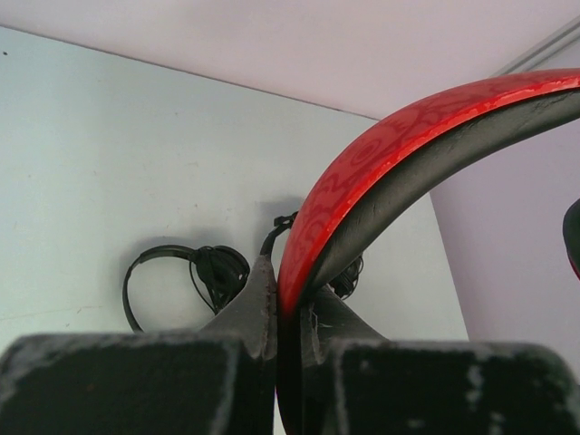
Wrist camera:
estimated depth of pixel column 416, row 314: 77.1 centimetres.
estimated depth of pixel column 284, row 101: 78.4 centimetres.
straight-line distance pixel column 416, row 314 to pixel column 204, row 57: 62.2 centimetres.
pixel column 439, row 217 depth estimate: 95.5 centimetres.
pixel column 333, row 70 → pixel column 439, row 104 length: 69.3 centimetres.
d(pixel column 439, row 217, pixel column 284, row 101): 48.0 centimetres.
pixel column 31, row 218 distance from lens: 48.1 centimetres.
